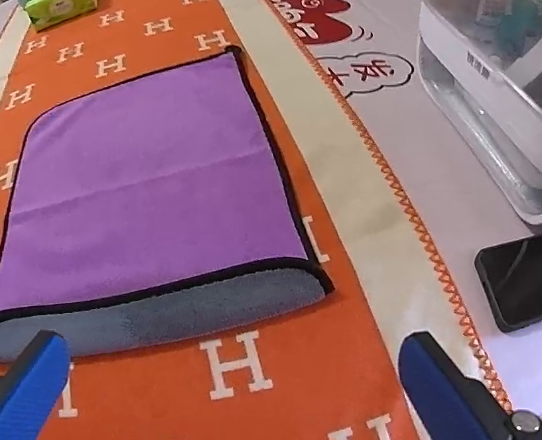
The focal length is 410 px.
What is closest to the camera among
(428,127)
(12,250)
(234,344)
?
(234,344)

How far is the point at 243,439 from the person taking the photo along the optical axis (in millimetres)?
246

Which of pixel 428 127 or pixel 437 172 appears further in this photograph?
pixel 428 127

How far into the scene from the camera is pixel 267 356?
28.0 cm

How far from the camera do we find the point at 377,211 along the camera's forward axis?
0.346 m

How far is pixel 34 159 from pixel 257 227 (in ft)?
0.922

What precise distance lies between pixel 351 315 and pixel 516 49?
0.294 m

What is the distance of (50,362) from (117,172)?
0.319 m

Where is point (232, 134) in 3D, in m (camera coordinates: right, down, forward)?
(-0.038, -0.087, 0.406)

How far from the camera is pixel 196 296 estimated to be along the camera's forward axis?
0.289 m

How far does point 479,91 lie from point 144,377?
0.359 metres

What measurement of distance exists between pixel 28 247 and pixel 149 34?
0.385 metres

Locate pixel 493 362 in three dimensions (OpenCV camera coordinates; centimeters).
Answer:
(17.2, 10.8, 26.3)

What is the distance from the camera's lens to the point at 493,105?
0.971 ft

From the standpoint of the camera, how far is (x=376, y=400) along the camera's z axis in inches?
10.07

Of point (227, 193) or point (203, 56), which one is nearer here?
point (227, 193)

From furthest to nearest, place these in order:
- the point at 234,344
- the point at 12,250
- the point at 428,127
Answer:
1. the point at 428,127
2. the point at 12,250
3. the point at 234,344

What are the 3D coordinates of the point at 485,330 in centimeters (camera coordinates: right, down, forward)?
(17.0, 8.6, 27.9)

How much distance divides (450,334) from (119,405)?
0.252 m

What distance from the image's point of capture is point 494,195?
1.152ft

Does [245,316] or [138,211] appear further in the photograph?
[138,211]

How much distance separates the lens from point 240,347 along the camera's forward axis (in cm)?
28.5

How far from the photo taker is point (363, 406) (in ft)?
0.835
